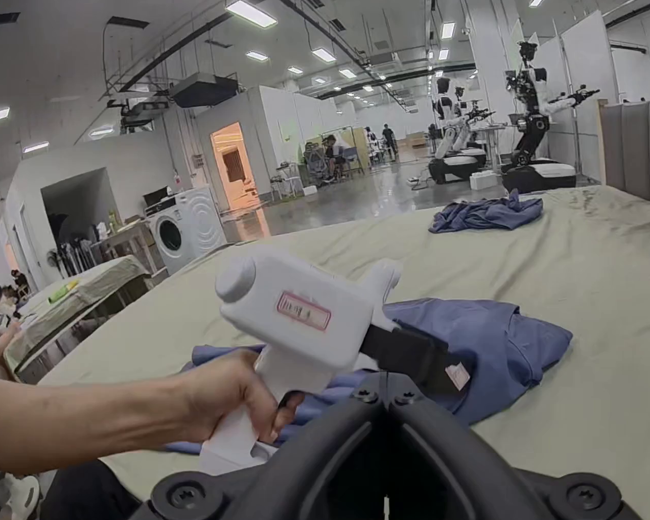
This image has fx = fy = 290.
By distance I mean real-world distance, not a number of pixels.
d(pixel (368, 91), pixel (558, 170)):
622.2 cm
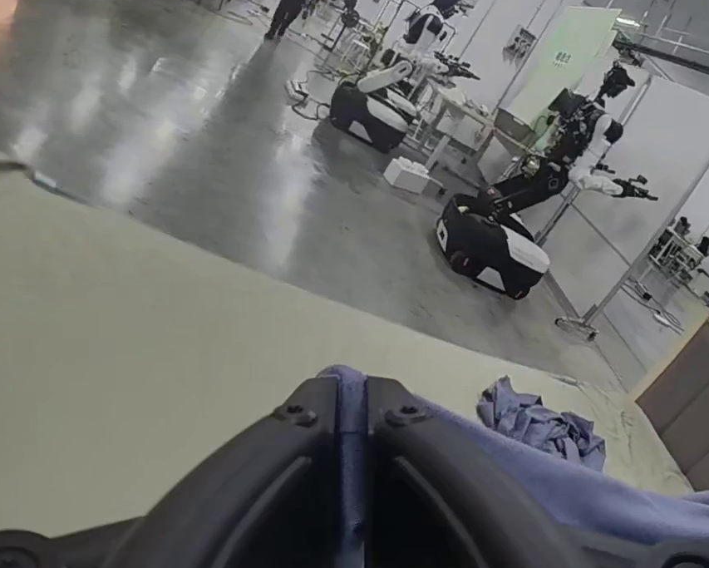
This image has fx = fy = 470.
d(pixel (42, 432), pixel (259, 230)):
160.8 cm
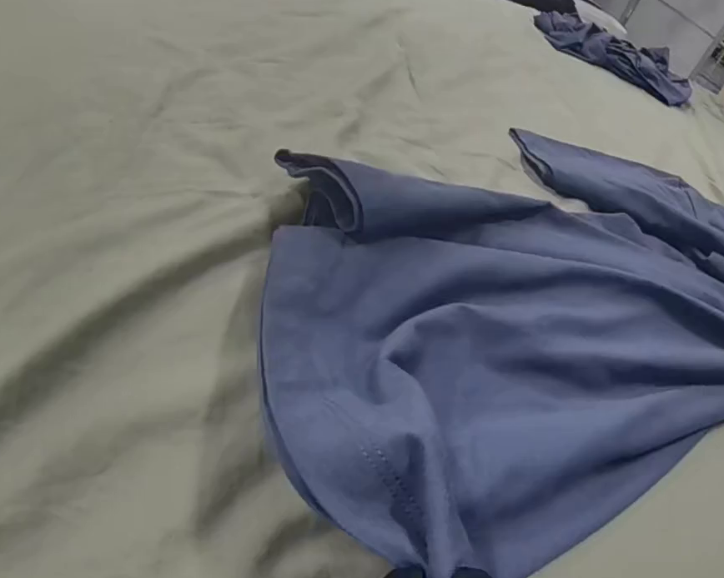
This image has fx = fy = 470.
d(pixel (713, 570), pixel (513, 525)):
12.3 cm
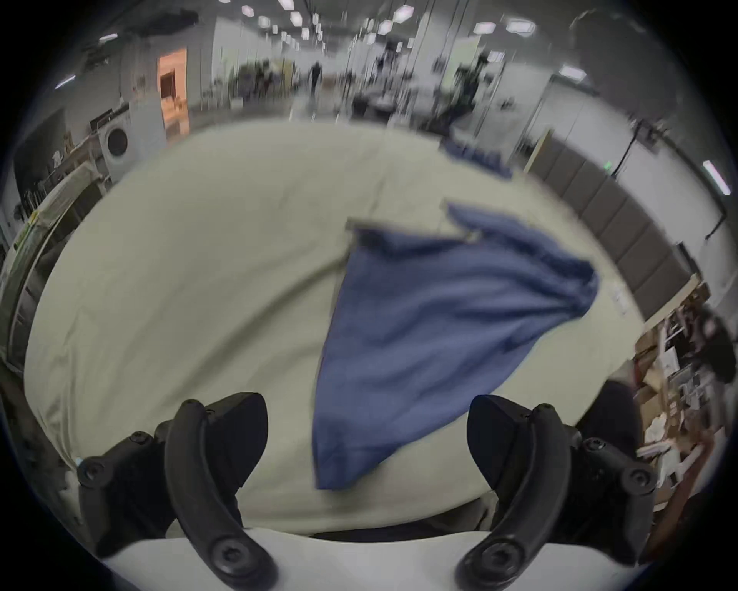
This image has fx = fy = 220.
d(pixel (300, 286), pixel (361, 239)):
8.4 cm
